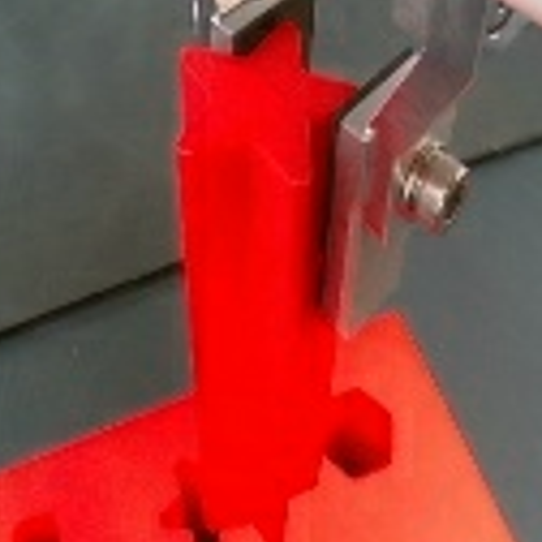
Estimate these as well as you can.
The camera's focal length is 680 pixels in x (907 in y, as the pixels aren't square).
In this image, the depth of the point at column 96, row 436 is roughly 28.8 cm.
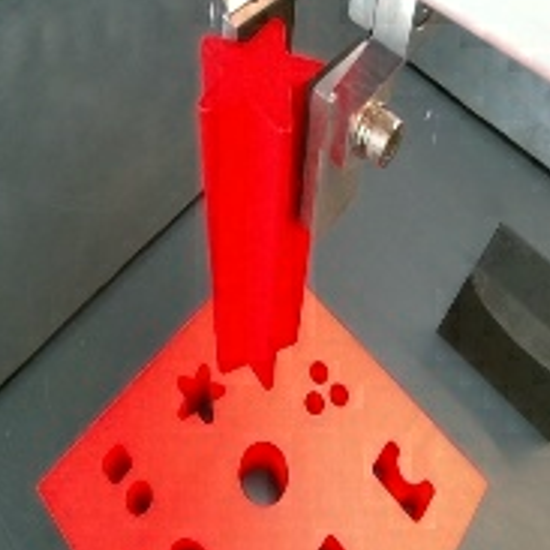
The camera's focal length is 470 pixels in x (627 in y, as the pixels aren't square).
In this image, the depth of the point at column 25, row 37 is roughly 37.6 cm.
